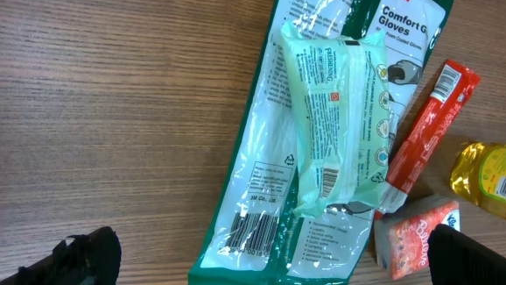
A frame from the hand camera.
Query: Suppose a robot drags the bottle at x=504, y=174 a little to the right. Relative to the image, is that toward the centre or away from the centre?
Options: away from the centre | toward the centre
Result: away from the centre
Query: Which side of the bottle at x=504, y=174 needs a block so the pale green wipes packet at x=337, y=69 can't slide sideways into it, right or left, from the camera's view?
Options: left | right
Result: left
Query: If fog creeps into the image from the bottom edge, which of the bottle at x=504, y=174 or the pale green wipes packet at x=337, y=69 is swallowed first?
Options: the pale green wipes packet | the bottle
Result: the bottle
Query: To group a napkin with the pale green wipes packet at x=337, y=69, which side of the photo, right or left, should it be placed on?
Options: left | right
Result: right
